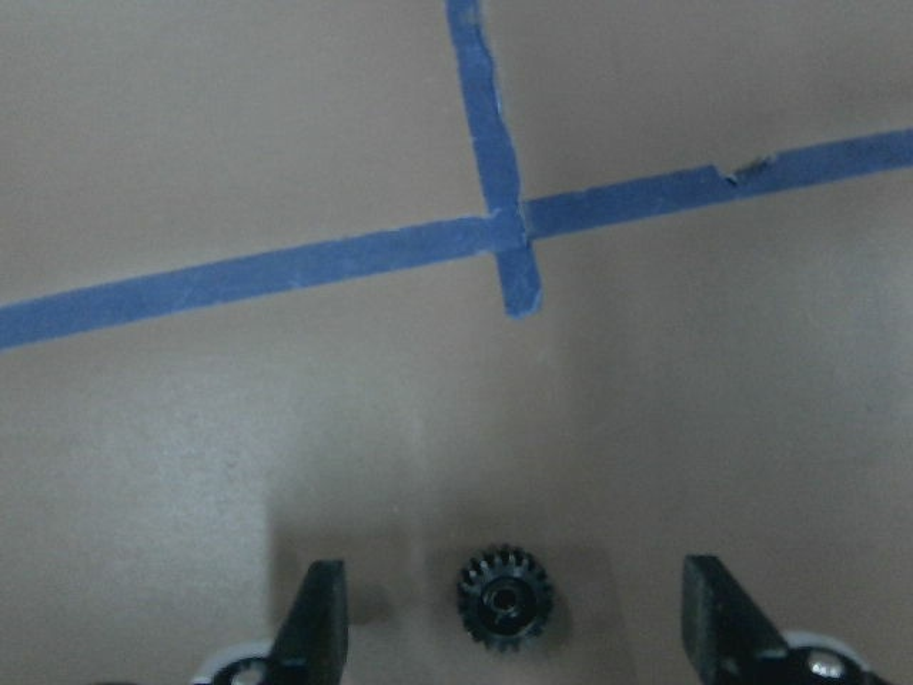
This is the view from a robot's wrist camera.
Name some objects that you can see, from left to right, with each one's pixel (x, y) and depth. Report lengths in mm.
1. blue tape: [124, 301], 154 mm
2. blue tape: [497, 164], 162 mm
3. black gear: [504, 594], 156 mm
4. blue tape: [547, 217], 162 mm

